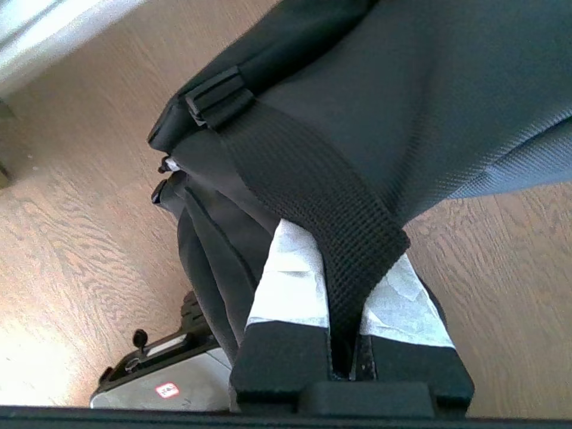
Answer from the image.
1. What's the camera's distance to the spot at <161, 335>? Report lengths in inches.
roughly 30.5 in
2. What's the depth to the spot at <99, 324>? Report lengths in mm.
roughly 788 mm
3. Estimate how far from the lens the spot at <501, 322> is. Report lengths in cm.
roughly 73.3 cm
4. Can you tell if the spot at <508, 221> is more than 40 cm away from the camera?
yes
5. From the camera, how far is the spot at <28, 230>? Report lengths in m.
roughly 0.731 m
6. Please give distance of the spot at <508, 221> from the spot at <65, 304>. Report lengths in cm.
roughly 86.4 cm
